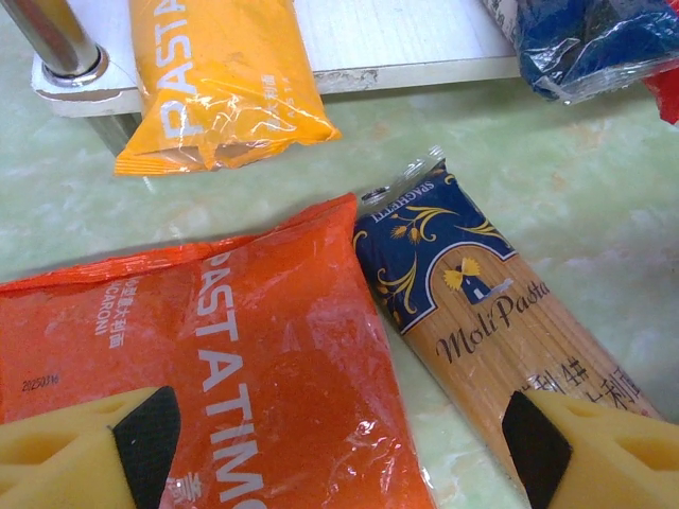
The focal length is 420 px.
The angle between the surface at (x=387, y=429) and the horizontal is 17 deg.
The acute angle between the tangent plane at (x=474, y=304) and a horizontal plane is 10 deg.
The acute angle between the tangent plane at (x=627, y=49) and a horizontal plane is 64 deg.
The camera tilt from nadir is 24 deg.
